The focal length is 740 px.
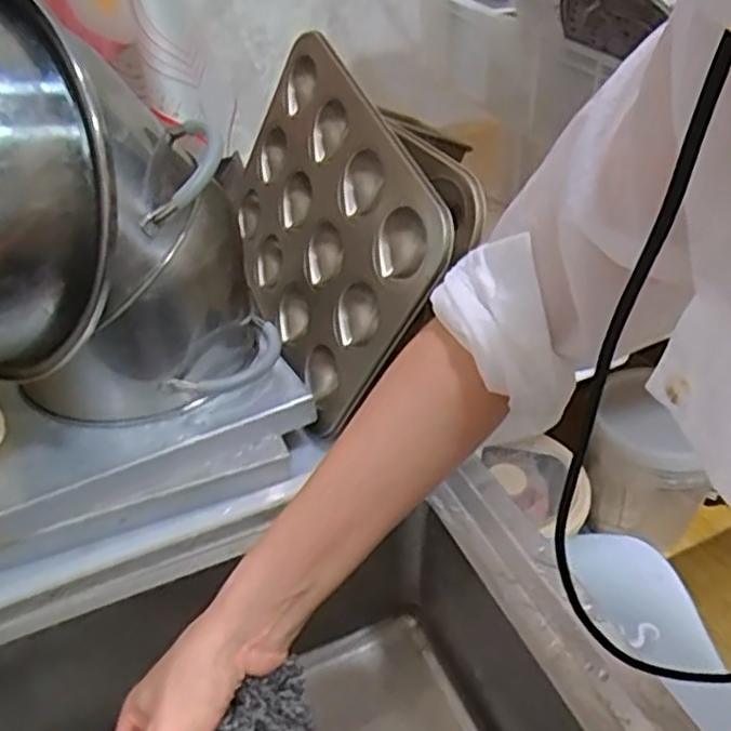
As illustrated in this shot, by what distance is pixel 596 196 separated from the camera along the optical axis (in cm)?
33.4

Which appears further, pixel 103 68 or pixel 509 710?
pixel 509 710

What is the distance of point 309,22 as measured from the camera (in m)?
1.124

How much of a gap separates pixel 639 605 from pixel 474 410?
59.3 centimetres

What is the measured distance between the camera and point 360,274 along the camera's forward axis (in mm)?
650

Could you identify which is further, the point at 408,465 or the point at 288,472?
the point at 288,472

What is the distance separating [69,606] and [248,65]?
838mm

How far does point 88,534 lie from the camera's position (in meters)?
0.607

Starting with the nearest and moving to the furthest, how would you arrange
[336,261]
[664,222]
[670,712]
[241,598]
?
[664,222] → [241,598] → [670,712] → [336,261]

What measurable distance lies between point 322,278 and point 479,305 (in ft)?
1.081

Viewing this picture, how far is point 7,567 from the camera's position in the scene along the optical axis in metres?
0.589

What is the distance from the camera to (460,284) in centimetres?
42.2

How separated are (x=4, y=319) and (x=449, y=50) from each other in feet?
2.261

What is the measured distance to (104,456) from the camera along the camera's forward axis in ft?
2.011

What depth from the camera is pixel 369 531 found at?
0.403 meters

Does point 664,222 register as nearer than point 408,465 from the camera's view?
Yes

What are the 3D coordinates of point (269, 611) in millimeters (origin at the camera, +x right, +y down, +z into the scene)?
(-49, 126, 377)

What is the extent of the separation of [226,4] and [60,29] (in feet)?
2.055

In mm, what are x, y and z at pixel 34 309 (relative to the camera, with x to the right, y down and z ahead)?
(-243, -41, 541)

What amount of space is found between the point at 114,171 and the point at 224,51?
0.651 m

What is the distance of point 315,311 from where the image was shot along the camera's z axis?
0.714m

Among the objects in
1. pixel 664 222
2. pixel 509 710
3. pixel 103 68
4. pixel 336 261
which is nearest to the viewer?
pixel 664 222

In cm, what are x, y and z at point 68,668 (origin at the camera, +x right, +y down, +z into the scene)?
(-24.8, 25.3, 61.7)
